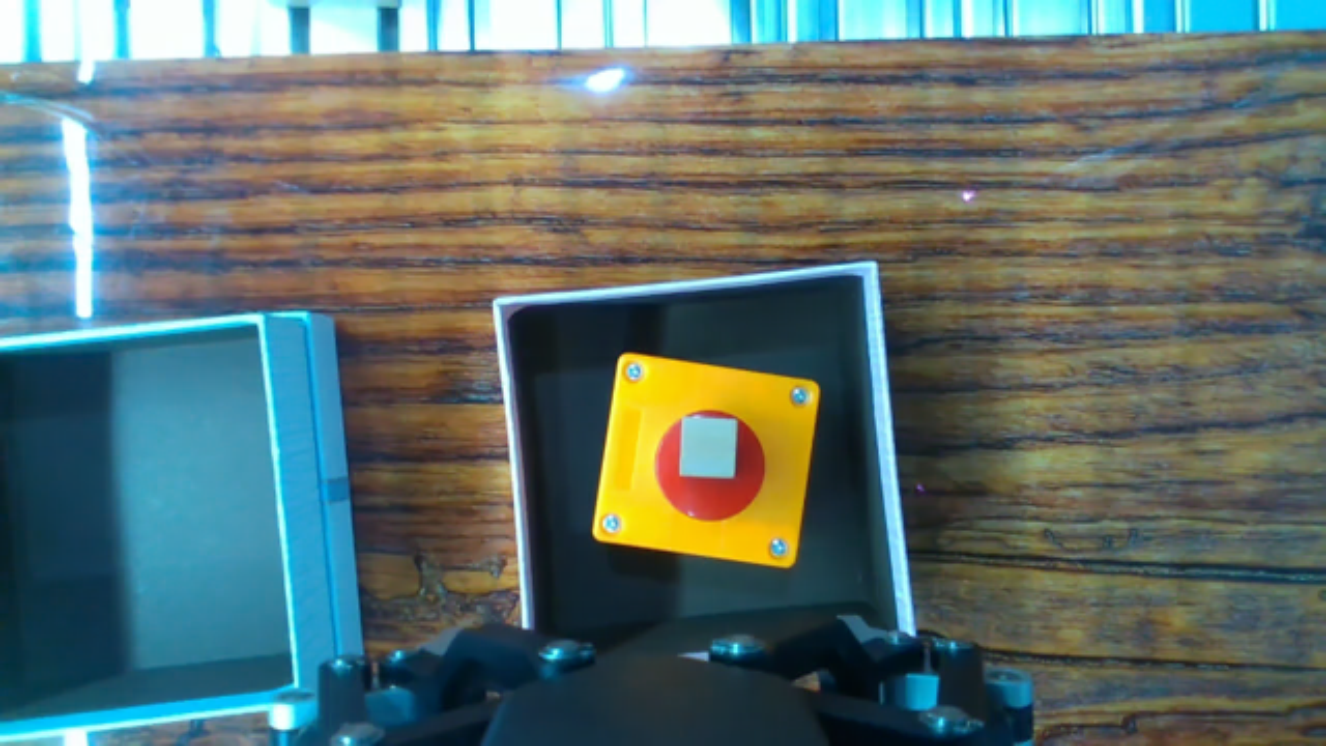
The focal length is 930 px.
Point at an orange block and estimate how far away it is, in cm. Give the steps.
Pixel: (730, 517)
Edge pixels: (606, 446), (807, 475)
Size in the image = sqrt((807 - 606)**2 + (475 - 446)**2) = 203 px
True size ~ 7.7 cm
Depth = focal length * true size / size in the image = 930 * 7.7 / 203 = 35.3 cm
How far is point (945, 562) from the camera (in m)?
0.427
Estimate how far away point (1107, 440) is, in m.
0.428
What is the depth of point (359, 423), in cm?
42.6
